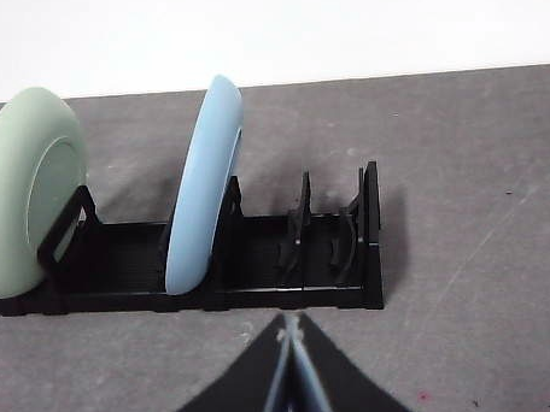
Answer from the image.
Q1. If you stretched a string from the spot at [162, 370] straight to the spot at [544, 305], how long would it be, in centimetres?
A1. 32.3 cm

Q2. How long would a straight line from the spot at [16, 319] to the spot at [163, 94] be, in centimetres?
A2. 44.3 cm

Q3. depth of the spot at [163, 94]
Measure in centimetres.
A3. 86.3 cm

